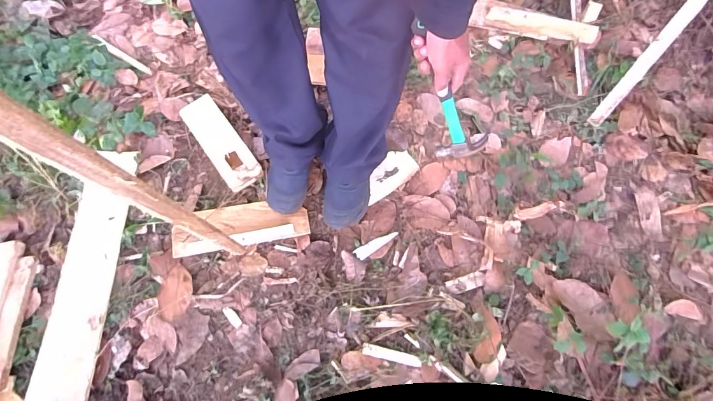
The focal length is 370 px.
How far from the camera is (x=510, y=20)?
100.1cm

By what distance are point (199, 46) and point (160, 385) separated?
3.010 ft

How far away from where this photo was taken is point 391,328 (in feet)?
2.642

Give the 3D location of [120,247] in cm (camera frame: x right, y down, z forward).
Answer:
(-55.6, 11.1, 87.8)

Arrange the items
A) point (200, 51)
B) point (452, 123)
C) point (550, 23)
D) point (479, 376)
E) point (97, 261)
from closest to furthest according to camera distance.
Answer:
point (452, 123), point (479, 376), point (97, 261), point (550, 23), point (200, 51)

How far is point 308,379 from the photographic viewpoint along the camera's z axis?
29.86 inches

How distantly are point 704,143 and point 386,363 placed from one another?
935mm

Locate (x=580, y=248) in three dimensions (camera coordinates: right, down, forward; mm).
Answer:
(521, 112, 867)

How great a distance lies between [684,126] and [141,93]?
146.4cm

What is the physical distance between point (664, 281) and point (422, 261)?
538 millimetres

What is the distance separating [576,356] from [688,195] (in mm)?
507

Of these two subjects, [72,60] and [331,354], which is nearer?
[331,354]

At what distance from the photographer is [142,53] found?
111.3cm

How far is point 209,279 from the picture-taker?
0.854 m

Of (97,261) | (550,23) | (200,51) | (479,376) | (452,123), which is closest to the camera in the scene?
(452,123)

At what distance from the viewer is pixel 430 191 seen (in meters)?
0.929

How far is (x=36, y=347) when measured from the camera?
0.785 meters

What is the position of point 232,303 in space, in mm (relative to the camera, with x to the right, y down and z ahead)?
(-280, 232, 842)

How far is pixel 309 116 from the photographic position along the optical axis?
0.787m

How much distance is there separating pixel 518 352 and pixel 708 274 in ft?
1.575

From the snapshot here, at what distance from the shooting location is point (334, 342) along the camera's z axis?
79.5 cm

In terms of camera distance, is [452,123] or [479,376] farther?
[479,376]
